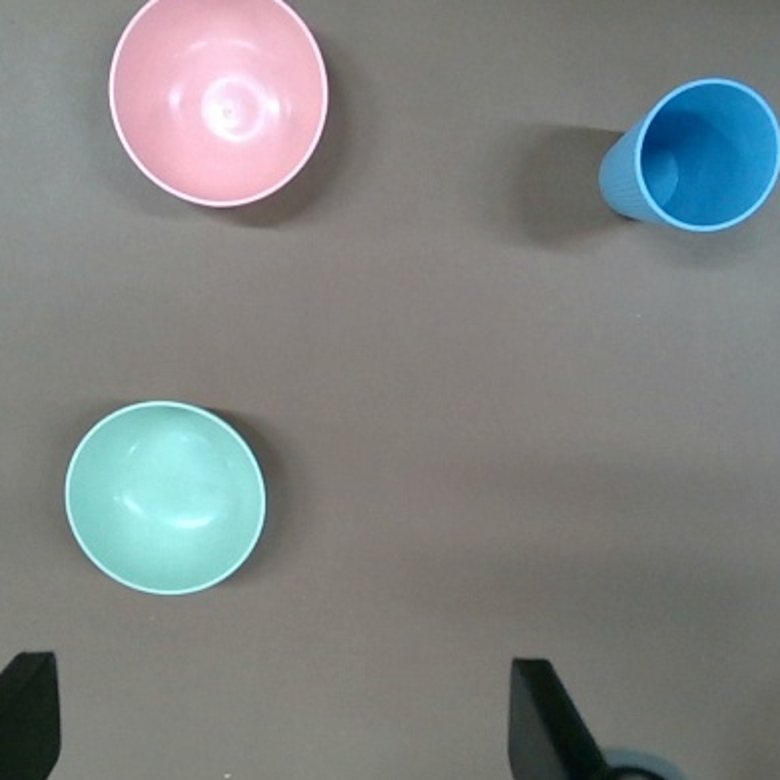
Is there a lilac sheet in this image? No
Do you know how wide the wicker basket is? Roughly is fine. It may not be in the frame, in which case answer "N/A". N/A
Where in the image do you see the pale green bowl, and how far from the camera (in mm)? It may not be in the frame, in which case answer "N/A". (166, 501), 569 mm
